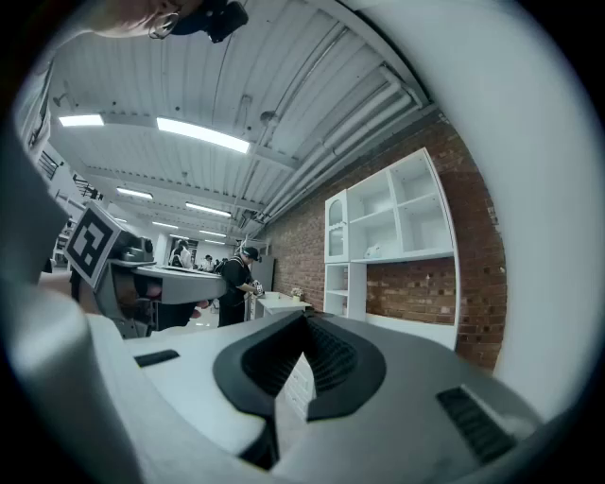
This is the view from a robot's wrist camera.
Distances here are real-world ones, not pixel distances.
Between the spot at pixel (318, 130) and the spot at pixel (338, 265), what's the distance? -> In the real scene, the spot at pixel (318, 130) and the spot at pixel (338, 265) are separated by 5.5 ft, point to point.
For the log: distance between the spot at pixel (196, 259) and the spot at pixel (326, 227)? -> Measured point to point, the spot at pixel (196, 259) and the spot at pixel (326, 227) are 17.3 ft apart.
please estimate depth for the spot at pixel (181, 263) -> The camera is separated from the spot at pixel (181, 263) by 7.6 ft.
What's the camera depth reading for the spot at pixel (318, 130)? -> The camera sees the spot at pixel (318, 130) at a depth of 5.1 ft.
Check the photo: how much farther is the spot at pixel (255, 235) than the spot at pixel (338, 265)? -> Taking the spot at pixel (338, 265) as the reference, the spot at pixel (255, 235) is farther away by 13.1 ft.
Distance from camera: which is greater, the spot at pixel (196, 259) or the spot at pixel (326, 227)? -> Between the spot at pixel (196, 259) and the spot at pixel (326, 227), the object deeper in the scene is the spot at pixel (196, 259).
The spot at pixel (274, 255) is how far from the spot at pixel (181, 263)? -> From the spot at pixel (181, 263) to the spot at pixel (274, 255) it is 6.6 ft.
